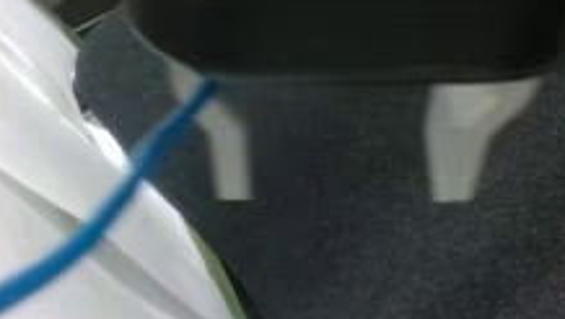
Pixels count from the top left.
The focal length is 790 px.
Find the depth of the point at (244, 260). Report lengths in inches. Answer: approximately 33.0 in
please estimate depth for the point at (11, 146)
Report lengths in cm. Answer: approximately 56.5 cm
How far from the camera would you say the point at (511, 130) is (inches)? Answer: approximately 26.4 in
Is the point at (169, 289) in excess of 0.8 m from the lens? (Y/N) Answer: N
